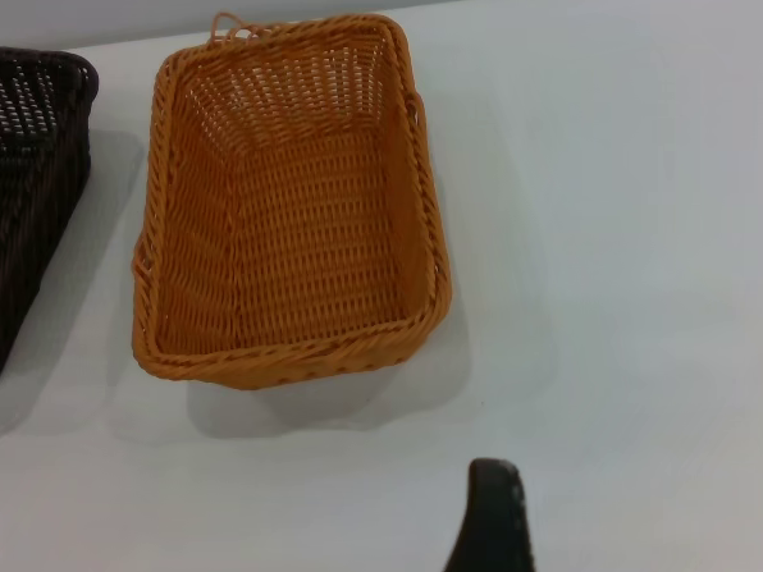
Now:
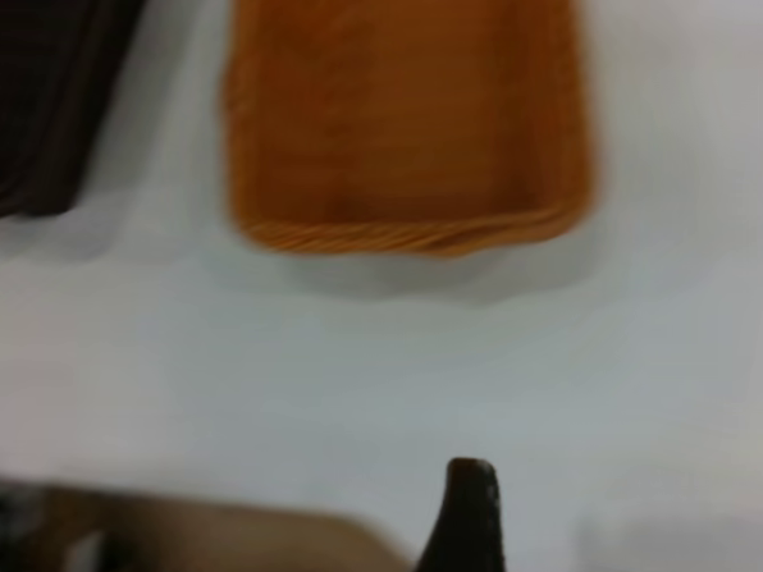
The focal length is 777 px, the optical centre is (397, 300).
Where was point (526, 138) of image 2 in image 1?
[400, 281]
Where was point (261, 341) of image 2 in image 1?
[169, 478]
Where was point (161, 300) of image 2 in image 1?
[70, 453]
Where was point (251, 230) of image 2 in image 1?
[159, 359]
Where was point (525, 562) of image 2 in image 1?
out of view
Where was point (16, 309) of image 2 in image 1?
out of view
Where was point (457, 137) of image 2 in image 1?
[342, 285]
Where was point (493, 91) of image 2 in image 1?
[369, 248]
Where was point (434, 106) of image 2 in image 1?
[321, 264]
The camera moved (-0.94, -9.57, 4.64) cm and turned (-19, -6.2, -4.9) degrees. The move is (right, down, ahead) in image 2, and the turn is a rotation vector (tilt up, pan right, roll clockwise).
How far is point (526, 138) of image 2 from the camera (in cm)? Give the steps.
Same point in image 1: (400, 281)
Lens distortion: small
Without the rotation = (400, 281) rotated by (19, 6.2, 4.9) degrees = (502, 14)
Shift in y = 14 − 138 = -124 px
Pixels from centre = 14 − 300 = -286 px
Depth = (focal length × move down − pixels from centre × move ahead) ÷ shift = (777 × (-9.57) − (-286) × 4.64) ÷ (-124) = (-7435.89 − (-1327.04)) ÷ (-124) = -6108.85 ÷ (-124) = 49.3 cm
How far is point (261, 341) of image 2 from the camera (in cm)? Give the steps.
Same point in image 1: (169, 478)
Lens distortion: small
Without the rotation = (169, 478) rotated by (19, 6.2, 4.9) degrees = (258, 200)
Shift in y = 200 − 341 = -141 px
Pixels from centre = 200 − 300 = -100 px
Depth = (focal length × move down − pixels from centre × move ahead) ÷ shift = (777 × (-9.57) − (-100) × 4.64) ÷ (-141) = (-7435.89 − (-464)) ÷ (-141) = -6971.89 ÷ (-141) = 49.4 cm
